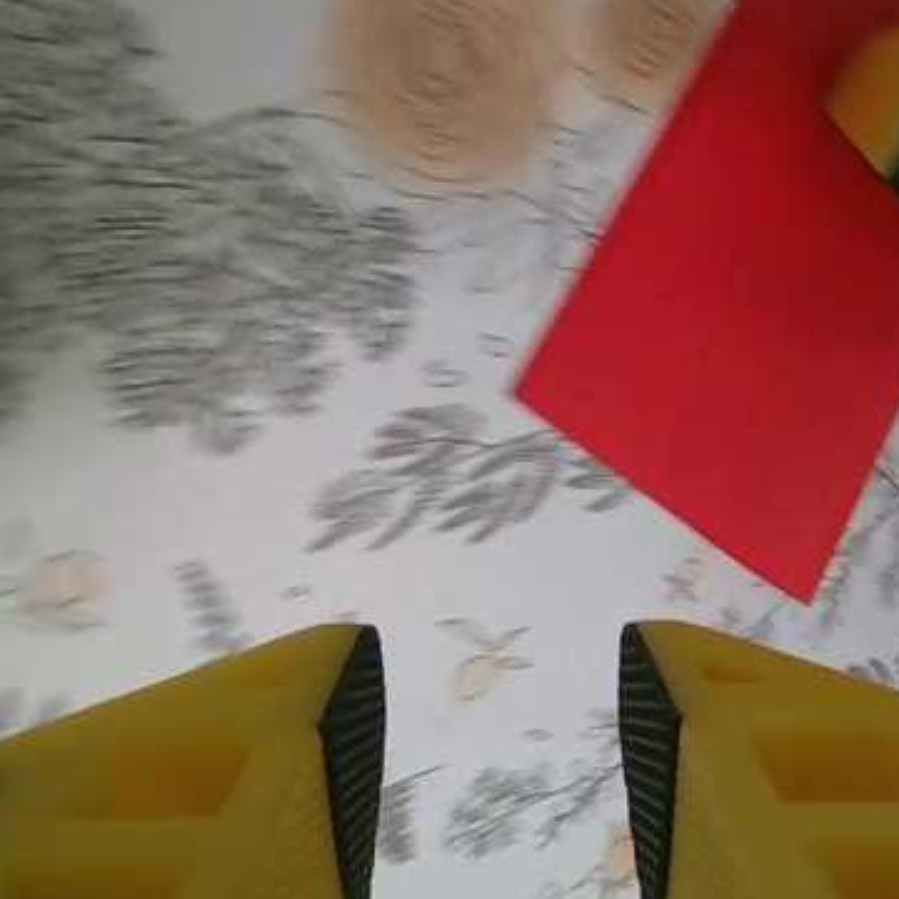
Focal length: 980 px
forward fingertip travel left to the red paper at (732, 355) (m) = 0.101
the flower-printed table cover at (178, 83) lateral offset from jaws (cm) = 4.1 left
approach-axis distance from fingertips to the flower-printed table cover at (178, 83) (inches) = 2.2
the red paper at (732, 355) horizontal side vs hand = right
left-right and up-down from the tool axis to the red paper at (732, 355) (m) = 0.047 right and 0.021 down
